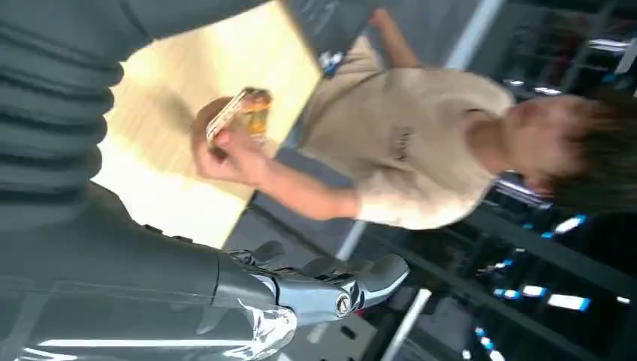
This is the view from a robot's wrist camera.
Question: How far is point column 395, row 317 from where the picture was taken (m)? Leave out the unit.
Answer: 0.845

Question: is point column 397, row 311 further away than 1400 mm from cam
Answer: No

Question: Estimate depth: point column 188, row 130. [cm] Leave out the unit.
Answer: 42.5

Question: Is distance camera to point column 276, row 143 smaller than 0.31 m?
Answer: No

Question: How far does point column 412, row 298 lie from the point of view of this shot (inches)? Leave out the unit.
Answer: 33.6

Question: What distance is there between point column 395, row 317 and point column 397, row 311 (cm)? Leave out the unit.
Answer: 1.5

